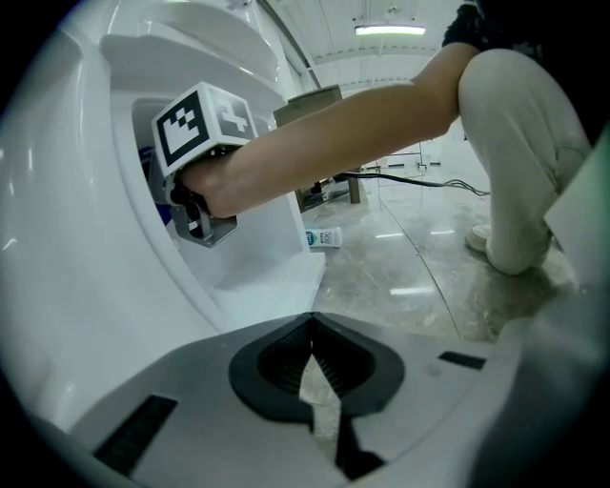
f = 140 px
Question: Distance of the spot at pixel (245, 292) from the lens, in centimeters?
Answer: 25

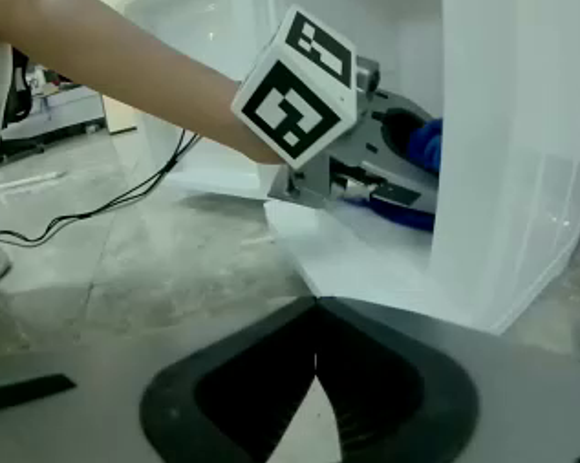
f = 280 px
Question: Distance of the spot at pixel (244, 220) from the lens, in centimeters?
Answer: 46

